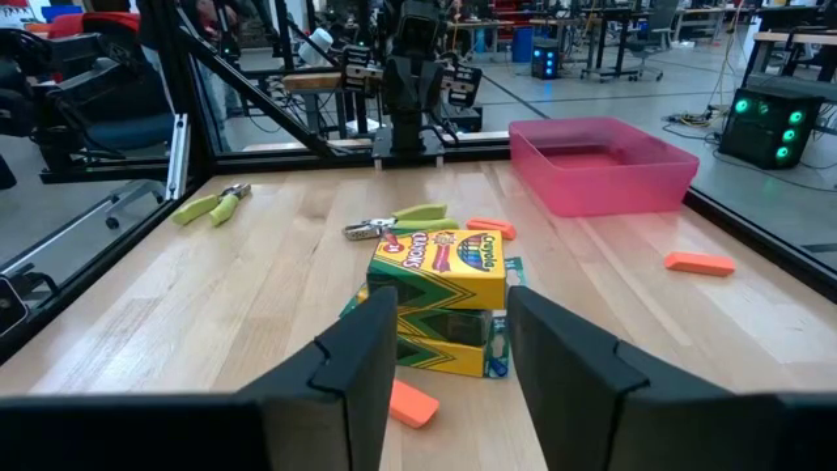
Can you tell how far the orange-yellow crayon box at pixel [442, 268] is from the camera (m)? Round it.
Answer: 0.29
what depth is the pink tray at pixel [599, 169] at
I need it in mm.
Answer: 501
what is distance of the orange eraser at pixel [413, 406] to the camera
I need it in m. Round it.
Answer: 0.28
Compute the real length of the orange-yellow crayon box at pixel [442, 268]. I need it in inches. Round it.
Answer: 4
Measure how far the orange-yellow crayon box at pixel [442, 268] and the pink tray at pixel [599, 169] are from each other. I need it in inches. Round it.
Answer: 12
